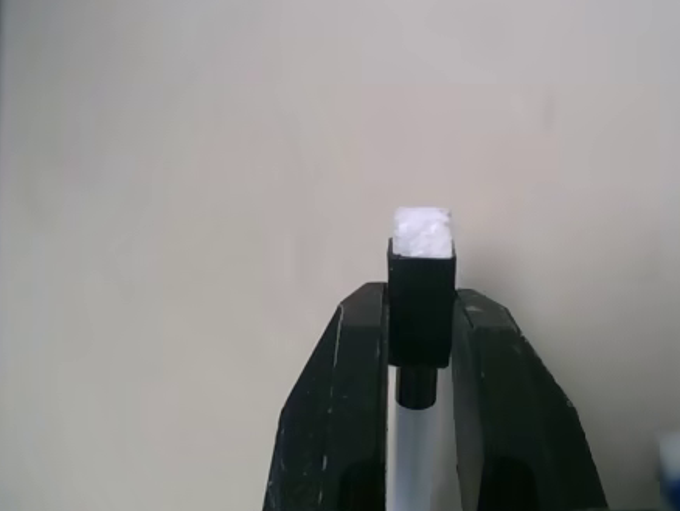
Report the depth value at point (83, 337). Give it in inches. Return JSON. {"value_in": 7.7}
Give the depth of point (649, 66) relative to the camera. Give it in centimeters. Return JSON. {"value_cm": 16.7}
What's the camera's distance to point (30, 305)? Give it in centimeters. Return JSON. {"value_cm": 20.0}
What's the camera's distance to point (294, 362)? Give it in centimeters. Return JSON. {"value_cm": 18.3}
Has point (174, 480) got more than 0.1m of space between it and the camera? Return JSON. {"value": true}
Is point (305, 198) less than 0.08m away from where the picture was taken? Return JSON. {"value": false}
